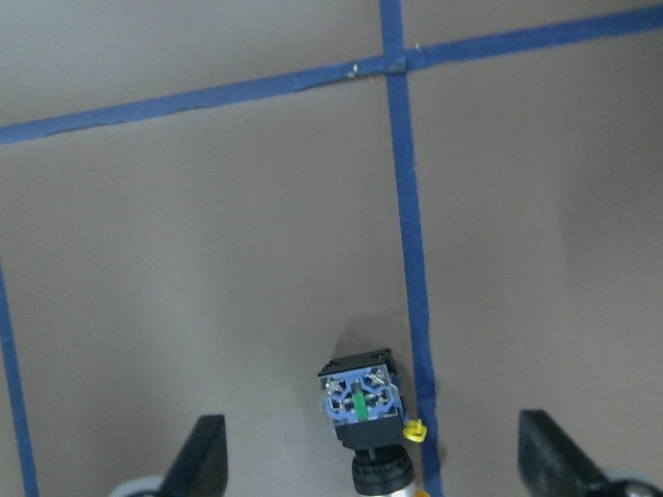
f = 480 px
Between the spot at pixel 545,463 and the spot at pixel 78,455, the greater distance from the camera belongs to the spot at pixel 78,455.
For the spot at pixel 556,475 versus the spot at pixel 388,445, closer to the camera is the spot at pixel 556,475.
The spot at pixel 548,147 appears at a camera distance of 21.9 centimeters.
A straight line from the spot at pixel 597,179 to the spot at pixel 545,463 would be 14.1 centimeters long.
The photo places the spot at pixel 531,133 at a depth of 22.0 centimeters.
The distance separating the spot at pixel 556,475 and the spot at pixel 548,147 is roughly 14.9 centimeters.
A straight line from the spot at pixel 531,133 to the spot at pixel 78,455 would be 30.2 centimeters long.
